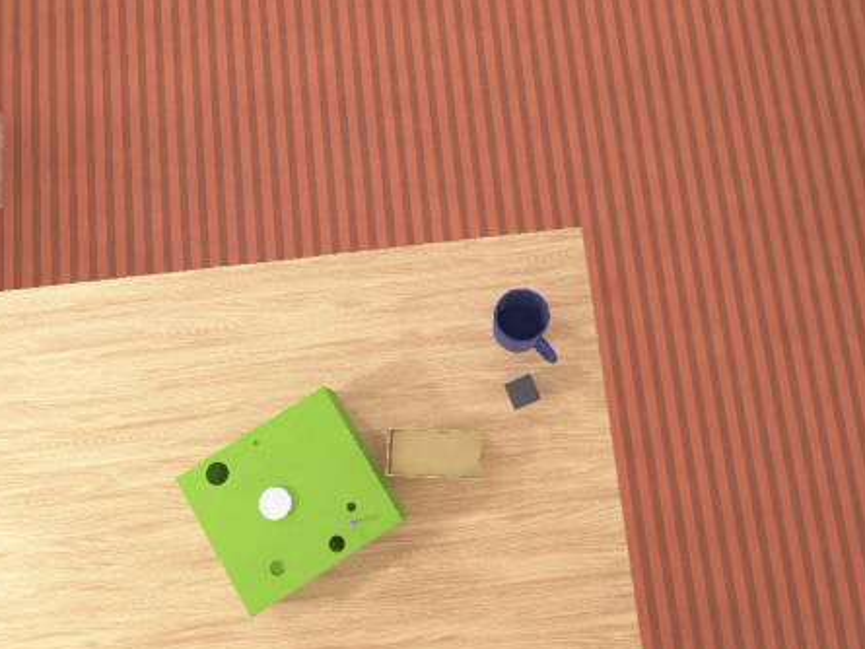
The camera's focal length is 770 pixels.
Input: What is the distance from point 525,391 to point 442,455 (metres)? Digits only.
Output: 0.143
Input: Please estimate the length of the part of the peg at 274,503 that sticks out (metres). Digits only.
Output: 0.007
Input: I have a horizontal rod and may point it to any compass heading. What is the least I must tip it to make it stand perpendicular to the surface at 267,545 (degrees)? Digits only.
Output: 90
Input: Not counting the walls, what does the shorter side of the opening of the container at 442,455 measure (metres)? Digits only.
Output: 0.057
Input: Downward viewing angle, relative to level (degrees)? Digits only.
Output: 81
